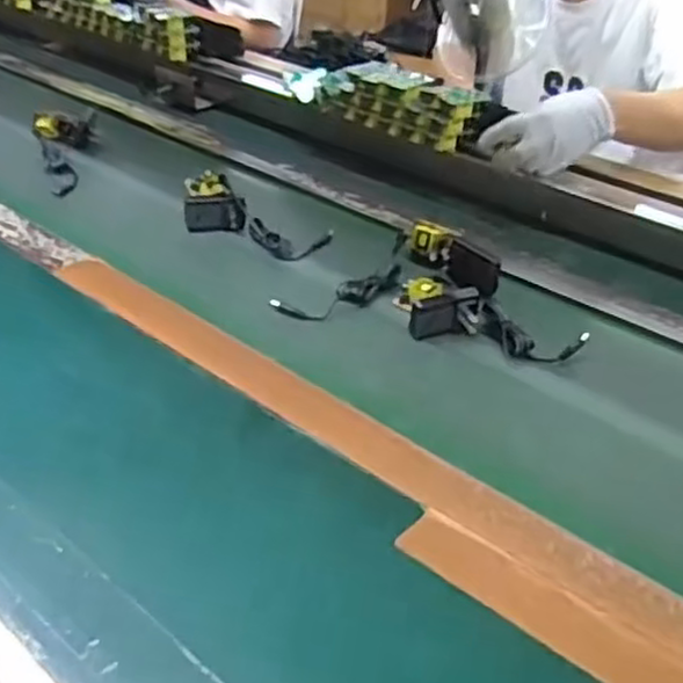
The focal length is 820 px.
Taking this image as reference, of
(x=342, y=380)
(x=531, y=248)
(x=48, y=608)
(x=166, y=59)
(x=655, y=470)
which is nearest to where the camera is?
(x=48, y=608)

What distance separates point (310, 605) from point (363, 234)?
0.536m

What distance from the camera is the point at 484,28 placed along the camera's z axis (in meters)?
1.140

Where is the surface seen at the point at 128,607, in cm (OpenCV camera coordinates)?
(-13.0, 16.2, 50.8)

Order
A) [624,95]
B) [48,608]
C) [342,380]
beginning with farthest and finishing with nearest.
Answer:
1. [624,95]
2. [342,380]
3. [48,608]

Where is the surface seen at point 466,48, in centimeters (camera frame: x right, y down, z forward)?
(18.1, -42.5, 118.1)

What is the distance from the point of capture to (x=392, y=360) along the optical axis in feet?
2.465

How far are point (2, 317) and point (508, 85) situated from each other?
1024 millimetres

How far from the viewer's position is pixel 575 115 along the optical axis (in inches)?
37.71

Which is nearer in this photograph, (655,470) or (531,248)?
(655,470)

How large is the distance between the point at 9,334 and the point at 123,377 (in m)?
0.131

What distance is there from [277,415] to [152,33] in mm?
974

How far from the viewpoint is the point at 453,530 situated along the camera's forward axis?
1.854ft

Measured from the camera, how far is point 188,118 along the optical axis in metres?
1.297

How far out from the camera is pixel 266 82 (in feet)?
4.775

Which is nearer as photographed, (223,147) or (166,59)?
(223,147)

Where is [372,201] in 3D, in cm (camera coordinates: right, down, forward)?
(4.0, -17.9, 104.9)

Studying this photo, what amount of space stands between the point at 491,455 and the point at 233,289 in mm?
326

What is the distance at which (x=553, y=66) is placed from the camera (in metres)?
1.387

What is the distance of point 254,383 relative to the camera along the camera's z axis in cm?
70.1

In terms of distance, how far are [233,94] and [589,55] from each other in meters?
0.590

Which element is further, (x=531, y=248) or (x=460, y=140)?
(x=460, y=140)

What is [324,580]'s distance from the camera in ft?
1.749
